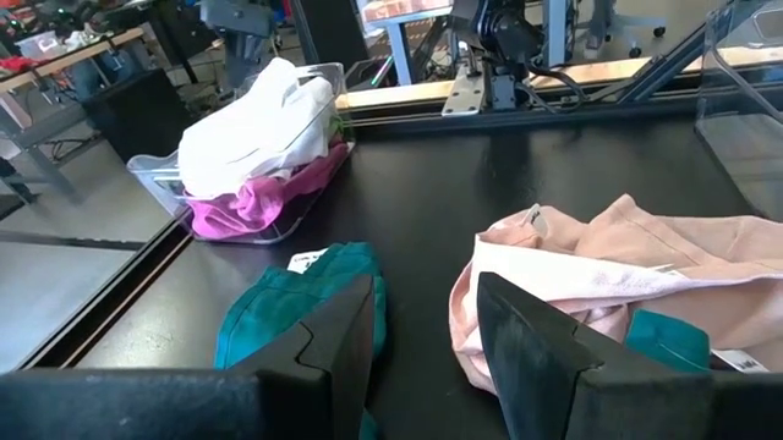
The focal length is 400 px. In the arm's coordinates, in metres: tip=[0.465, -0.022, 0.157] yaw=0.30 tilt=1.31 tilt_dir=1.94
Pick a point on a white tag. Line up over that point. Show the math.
White tag: at (735, 358)
Where the gripper would land: below the image
Offset right in the image ≈ 0.133 m
Offset up in the image ≈ 0.041 m
Image right, in the arm's axes = (cos(yaw), sin(yaw)) = (cos(0.30), sin(0.30)) = (0.955, 0.296)
Image up, in the arm's axes = (-sin(yaw), cos(yaw)) = (-0.296, 0.955)
Move = offset right × image right + offset up × image up = 0.133 × (0.955, 0.296) + 0.041 × (-0.296, 0.955) = (0.115, 0.079) m
Target = tip + move = (0.465, -0.022) + (0.115, 0.079) = (0.580, 0.057) m
Length of the move = √(0.115² + 0.079²) = 0.140 m
Lined up before the move (within 0.02 m)? 0.140 ≥ 0.02, so no
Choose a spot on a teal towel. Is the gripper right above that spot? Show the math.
Teal towel: at (664, 337)
Where the gripper would land: below the image
Offset right in the image ≈ 0.102 m
Offset up in the image ≈ 0.049 m
Image right, in the arm's axes = (cos(yaw), sin(yaw)) = (cos(0.30), sin(0.30)) = (0.955, 0.296)
Image up, in the arm's axes = (-sin(yaw), cos(yaw)) = (-0.296, 0.955)
Move = offset right × image right + offset up × image up = 0.102 × (0.955, 0.296) + 0.049 × (-0.296, 0.955) = (0.083, 0.077) m
Target = tip + move = (0.465, -0.022) + (0.083, 0.077) = (0.548, 0.055) m
Length of the move = √(0.083² + 0.077²) = 0.113 m
Lined up (within 0.02 m)? 0.113 ≥ 0.02, so no
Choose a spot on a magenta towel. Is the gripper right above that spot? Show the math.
Magenta towel: at (233, 215)
Where the gripper would land: below the image
Offset right in the image ≈ -0.215 m
Offset up in the image ≈ 0.269 m
Image right, in the arm's axes = (cos(yaw), sin(yaw)) = (cos(0.30), sin(0.30)) = (0.955, 0.296)
Image up, in the arm's axes = (-sin(yaw), cos(yaw)) = (-0.296, 0.955)
Move = offset right × image right + offset up × image up = -0.215 × (0.955, 0.296) + 0.269 × (-0.296, 0.955) = (-0.285, 0.193) m
Target = tip + move = (0.465, -0.022) + (-0.285, 0.193) = (0.180, 0.171) m
Length of the move = √((-0.285)² + 0.193²) = 0.344 m
Lined up (within 0.02 m)? 0.344 ≥ 0.02, so no
